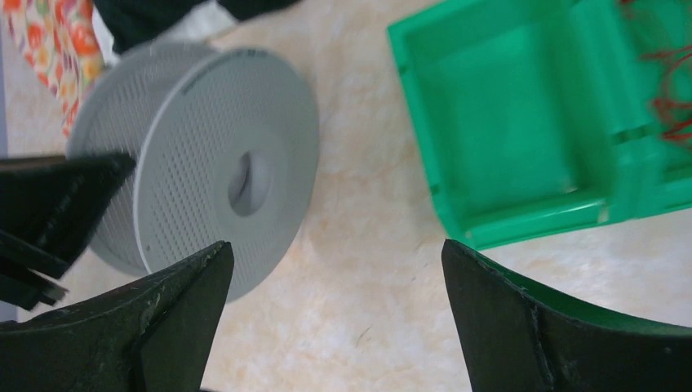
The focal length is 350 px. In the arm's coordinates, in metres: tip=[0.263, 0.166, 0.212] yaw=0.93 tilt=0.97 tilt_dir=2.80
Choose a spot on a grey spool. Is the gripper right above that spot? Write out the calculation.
Grey spool: at (227, 165)
Going straight down, the gripper lands at: (422, 228)
Offset right in the image ≈ -0.101 m
Offset up in the image ≈ 0.047 m
Image right, in the arm's axes = (cos(yaw), sin(yaw)) = (cos(0.93), sin(0.93)) = (0.598, 0.802)
Image up, in the arm's axes = (-sin(yaw), cos(yaw)) = (-0.802, 0.598)
Move = offset right × image right + offset up × image up = -0.101 × (0.598, 0.802) + 0.047 × (-0.802, 0.598) = (-0.098, -0.053) m
Target = tip + move = (0.263, 0.166) + (-0.098, -0.053) = (0.165, 0.113) m
Distance to move = √((-0.098)² + (-0.053)²) = 0.111 m
Lined up (within 0.02 m)? 0.111 ≥ 0.02, so no
